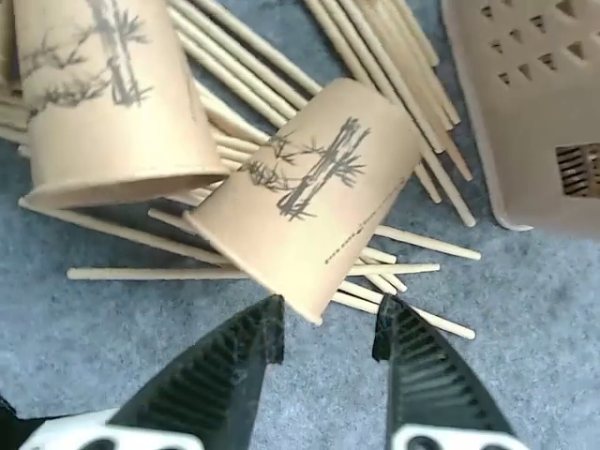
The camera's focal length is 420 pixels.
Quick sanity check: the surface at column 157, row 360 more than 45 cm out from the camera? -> nope
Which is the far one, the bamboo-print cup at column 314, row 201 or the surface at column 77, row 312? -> the surface at column 77, row 312
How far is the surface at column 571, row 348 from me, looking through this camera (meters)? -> 0.266 m
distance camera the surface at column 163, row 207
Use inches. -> 8.5 in
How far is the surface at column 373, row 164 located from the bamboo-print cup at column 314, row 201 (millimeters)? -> 29 mm
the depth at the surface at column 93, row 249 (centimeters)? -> 21.4 cm
